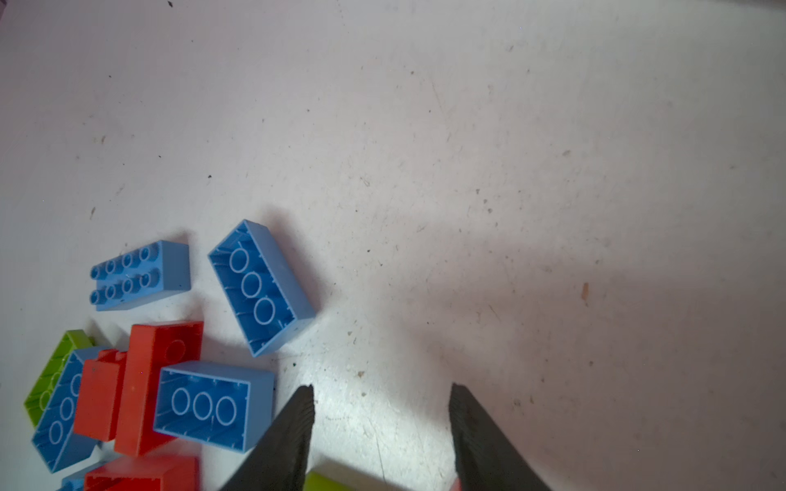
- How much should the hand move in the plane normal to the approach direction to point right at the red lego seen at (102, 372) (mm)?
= 162 to the left and 50 down
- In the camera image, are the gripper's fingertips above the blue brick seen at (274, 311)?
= no
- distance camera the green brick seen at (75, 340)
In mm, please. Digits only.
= 202
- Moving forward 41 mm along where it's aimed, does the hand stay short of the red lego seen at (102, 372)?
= yes
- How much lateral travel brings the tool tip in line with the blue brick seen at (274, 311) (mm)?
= 53 to the left
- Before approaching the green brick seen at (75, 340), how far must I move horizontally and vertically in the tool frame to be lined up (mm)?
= 221 to the left and 63 down
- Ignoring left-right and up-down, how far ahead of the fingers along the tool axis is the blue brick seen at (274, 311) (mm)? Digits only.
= 54
